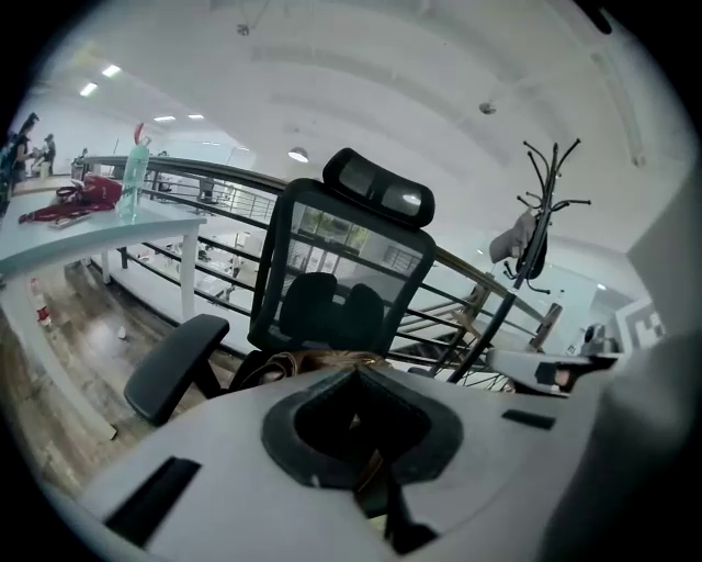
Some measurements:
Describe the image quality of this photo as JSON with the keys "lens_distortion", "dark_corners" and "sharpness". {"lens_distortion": "strong fisheye", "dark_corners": true, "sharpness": "somewhat soft"}
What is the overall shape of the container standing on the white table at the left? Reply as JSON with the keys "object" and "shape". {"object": "clear greenish bottle", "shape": "tall and roughly cylindrical, narrowing at the top"}
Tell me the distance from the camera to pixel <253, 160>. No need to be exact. approx. 3658mm
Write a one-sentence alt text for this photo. A fisheye view of a bright upper-floor office with a mesh-backed chair in front of a railing, a white table to the left and a coat rack to the right.
